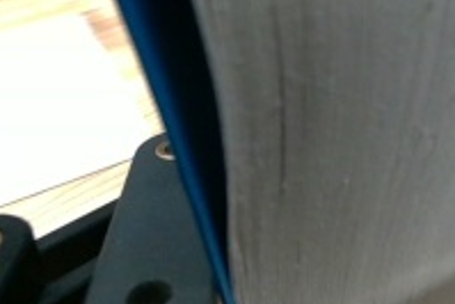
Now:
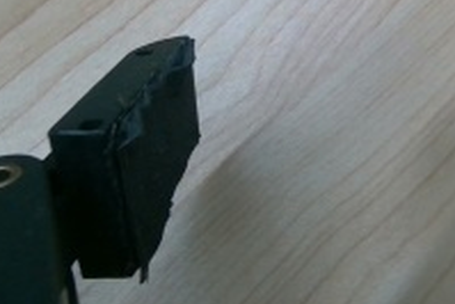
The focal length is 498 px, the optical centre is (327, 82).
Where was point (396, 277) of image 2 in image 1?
out of view
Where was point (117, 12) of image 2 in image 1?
out of view
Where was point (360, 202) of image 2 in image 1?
out of view
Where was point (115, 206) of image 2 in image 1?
on the gripper
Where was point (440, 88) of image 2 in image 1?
out of view
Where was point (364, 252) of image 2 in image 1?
out of view
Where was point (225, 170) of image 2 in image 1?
out of view
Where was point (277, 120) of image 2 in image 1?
out of view
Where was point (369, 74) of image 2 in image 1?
out of view
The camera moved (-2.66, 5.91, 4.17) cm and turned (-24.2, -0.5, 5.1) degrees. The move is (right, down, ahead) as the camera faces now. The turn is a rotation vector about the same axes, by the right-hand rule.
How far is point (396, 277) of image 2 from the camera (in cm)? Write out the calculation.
Same point in image 1: out of view, so can't triangulate
Depth ≈ 10.4 cm
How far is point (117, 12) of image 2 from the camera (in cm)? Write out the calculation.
Same point in image 1: out of view, so can't triangulate
Depth ≈ 13.3 cm
